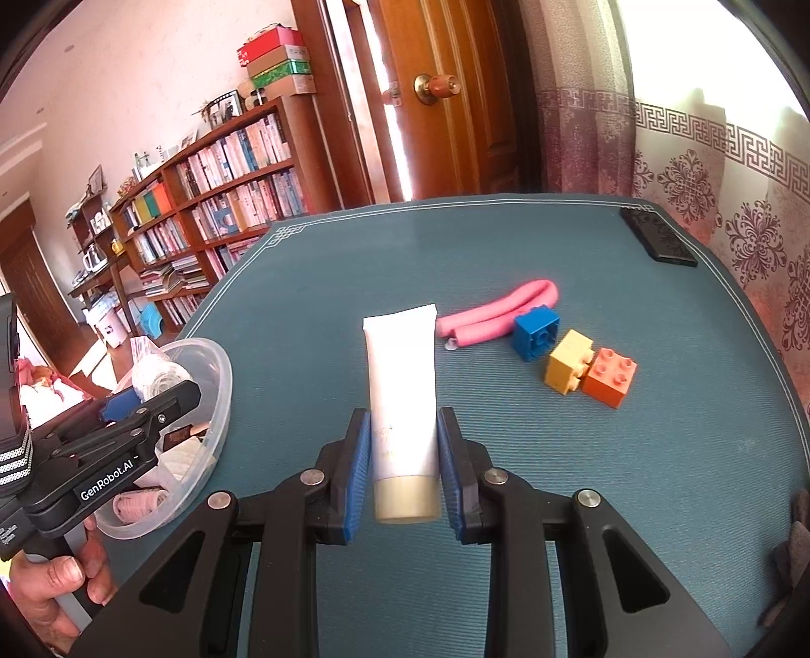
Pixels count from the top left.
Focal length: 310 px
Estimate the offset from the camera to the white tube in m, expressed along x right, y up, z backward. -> [0.000, -0.004, -0.127]
